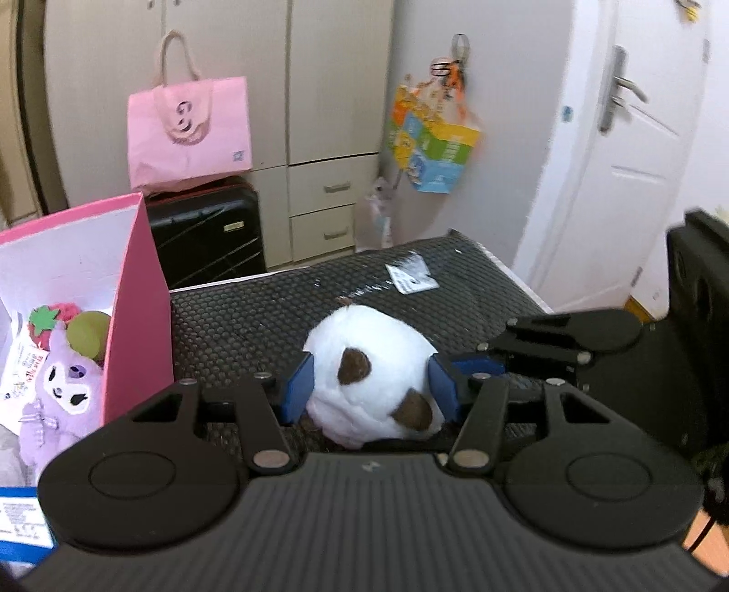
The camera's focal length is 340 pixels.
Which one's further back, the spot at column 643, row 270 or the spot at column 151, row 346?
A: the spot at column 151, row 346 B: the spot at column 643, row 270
B: the spot at column 643, row 270
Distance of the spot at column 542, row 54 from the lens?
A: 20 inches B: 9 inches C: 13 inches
A: 20 inches
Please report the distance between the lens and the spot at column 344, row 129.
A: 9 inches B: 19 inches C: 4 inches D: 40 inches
D: 40 inches
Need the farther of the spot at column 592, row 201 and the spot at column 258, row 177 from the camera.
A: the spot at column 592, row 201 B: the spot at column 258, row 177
B: the spot at column 258, row 177
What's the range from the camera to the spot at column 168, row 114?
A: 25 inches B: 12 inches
A: 25 inches
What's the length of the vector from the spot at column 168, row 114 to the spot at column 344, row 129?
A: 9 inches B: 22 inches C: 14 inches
B: 22 inches
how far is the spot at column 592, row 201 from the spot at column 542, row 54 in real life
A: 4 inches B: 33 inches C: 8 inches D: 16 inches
D: 16 inches
